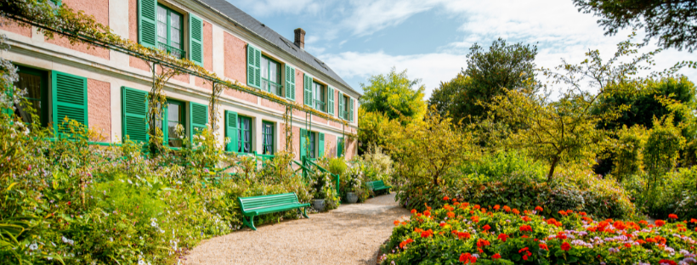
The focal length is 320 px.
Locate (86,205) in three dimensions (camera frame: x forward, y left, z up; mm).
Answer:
(3182, 2574, -722)

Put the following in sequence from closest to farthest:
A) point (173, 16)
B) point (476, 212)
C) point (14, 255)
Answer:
point (14, 255), point (476, 212), point (173, 16)

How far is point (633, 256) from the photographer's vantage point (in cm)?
232

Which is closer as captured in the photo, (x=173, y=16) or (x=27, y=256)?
(x=27, y=256)

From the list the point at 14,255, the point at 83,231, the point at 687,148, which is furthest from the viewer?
the point at 687,148

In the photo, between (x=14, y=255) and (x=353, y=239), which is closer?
(x=14, y=255)

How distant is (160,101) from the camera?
20.7 feet

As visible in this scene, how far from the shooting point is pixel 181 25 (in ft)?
26.7

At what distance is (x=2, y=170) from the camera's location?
269 cm

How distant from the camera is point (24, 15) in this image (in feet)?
13.6

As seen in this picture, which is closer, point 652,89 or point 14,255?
point 14,255

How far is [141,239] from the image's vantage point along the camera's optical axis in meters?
3.22

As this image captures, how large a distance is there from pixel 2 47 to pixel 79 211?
201cm

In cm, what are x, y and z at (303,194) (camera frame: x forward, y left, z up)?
(707, 97, -134)

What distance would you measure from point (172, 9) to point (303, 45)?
31.6 feet

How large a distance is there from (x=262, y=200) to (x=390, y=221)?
2.53 meters

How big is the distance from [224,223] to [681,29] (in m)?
5.81

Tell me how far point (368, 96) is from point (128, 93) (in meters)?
19.8

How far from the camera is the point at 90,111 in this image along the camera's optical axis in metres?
6.07

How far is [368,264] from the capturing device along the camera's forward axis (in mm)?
3832

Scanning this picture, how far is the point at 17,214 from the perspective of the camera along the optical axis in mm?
2783

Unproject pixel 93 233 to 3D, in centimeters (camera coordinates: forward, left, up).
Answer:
(291, 229, -91)

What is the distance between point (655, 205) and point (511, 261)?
7.39 m
